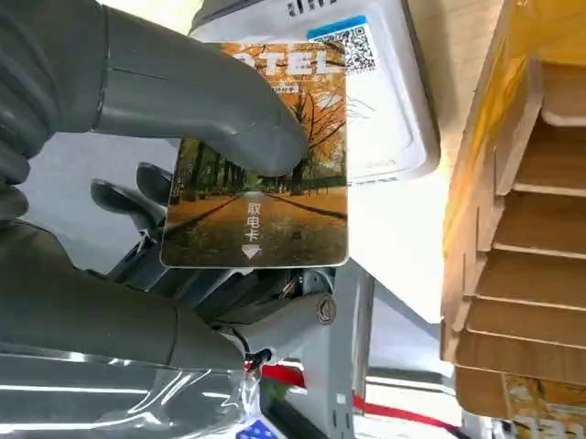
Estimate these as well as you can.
What's the range from the camera to the point at (542, 401)? Tell me briefly.

I'd estimate 0.194 metres.

How far is the point at (527, 262) from me, looking through this camera? Tell me briefly.

0.174 metres.

At what distance from the camera does the point at (529, 213) appear? Tell me briefly.

Close to 0.155 metres.

